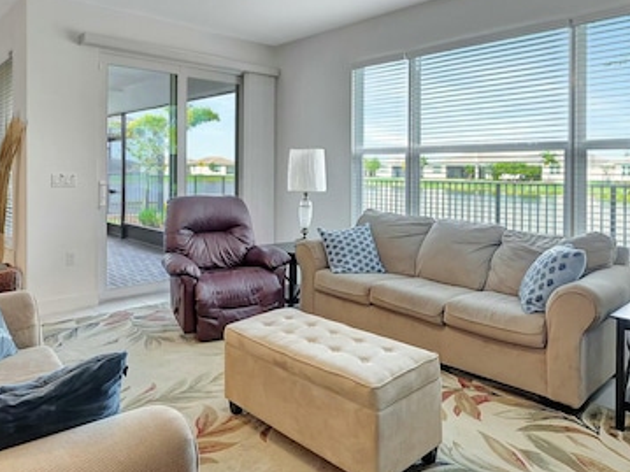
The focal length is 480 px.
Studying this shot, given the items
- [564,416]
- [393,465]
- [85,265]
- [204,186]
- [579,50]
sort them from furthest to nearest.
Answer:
1. [204,186]
2. [85,265]
3. [579,50]
4. [564,416]
5. [393,465]

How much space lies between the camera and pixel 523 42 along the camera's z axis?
3.68m

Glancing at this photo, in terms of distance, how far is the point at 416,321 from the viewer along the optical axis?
3.21 meters

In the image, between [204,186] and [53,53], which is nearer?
[53,53]

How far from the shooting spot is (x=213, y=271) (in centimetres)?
380

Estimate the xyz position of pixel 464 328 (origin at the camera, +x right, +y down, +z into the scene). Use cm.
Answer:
(84, 52, 297)

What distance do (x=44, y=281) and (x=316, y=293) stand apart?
229cm

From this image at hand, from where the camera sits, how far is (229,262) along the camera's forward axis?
3999 mm

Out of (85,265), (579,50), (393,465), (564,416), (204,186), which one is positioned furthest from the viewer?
(204,186)

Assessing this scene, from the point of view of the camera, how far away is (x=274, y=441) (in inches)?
90.5

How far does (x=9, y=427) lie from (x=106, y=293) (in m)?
3.61

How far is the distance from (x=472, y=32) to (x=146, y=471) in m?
3.88

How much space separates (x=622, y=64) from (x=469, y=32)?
1.10m

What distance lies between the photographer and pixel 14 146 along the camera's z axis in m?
3.81

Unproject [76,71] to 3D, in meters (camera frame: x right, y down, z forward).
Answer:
(-2.10, -1.45, 3.92)

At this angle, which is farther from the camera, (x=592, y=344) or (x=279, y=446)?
(x=592, y=344)

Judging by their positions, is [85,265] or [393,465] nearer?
[393,465]

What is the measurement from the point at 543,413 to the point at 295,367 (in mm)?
1405

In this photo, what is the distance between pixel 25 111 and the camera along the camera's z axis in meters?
3.71

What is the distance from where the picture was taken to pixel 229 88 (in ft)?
17.2

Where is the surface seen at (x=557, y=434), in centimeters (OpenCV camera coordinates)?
(111, 90, 250)

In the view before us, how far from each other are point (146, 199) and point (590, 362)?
3907mm

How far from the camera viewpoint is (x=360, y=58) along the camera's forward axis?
4669 mm
